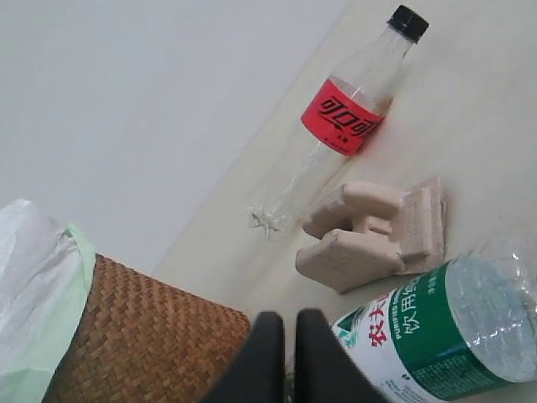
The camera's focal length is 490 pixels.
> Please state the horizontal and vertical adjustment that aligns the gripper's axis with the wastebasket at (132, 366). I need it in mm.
122 to the left, then 180 down
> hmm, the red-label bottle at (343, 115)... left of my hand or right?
right
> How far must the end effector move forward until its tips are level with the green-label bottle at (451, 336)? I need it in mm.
89
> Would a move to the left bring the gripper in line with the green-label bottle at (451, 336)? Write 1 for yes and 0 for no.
0
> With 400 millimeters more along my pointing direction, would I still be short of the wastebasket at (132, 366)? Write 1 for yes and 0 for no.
0
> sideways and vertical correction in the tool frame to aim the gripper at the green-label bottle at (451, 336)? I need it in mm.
75 to the right, then 59 down
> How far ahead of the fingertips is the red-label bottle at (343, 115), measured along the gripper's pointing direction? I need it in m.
0.33
